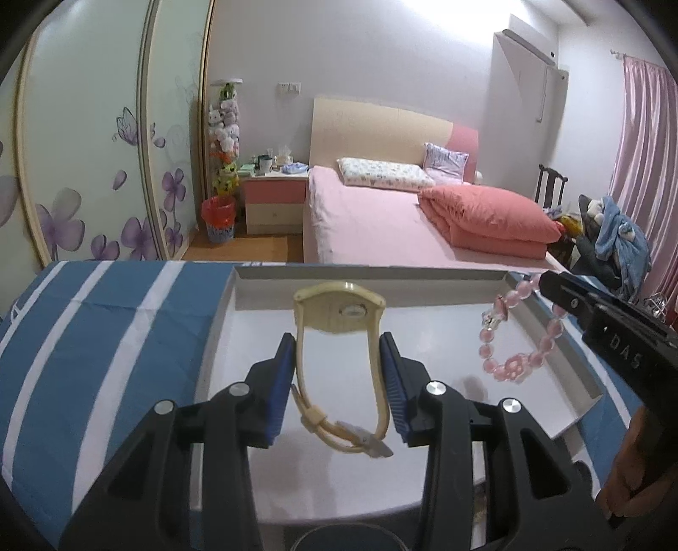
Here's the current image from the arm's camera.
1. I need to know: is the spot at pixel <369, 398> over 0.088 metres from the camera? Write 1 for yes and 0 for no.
1
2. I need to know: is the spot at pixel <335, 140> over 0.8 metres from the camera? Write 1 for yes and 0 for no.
1
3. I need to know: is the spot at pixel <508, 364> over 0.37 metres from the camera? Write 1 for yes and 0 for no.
0
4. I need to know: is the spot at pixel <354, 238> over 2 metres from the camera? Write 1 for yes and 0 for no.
0
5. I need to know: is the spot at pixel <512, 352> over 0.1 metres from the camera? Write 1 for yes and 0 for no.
1
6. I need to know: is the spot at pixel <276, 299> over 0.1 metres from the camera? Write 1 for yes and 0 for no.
1
